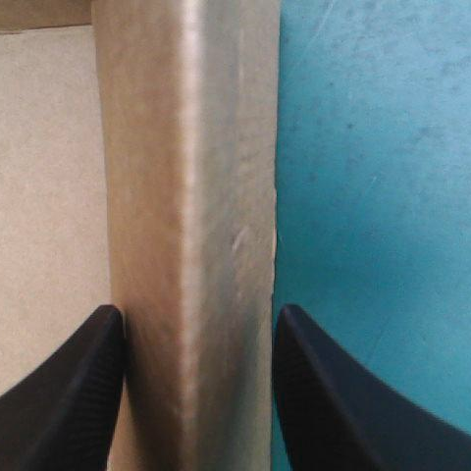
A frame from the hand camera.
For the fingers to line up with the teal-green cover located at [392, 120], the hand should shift 6.1cm right.
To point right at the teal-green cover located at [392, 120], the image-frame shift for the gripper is up.
